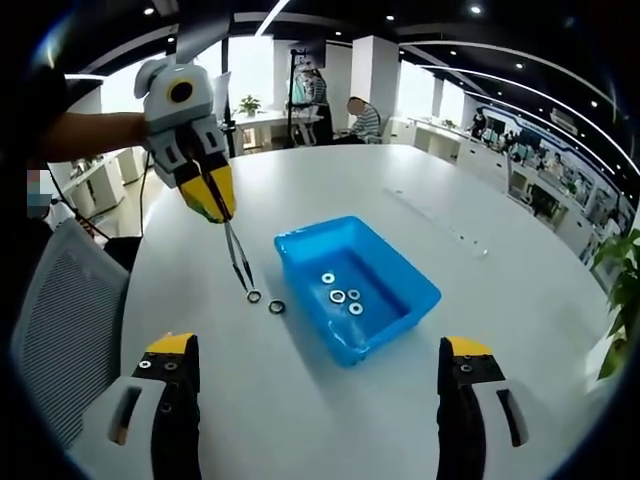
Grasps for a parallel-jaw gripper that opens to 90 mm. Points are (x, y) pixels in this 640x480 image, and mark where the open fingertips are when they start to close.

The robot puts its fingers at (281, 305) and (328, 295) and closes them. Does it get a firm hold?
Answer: Yes

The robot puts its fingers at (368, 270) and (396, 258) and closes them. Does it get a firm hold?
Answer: Yes

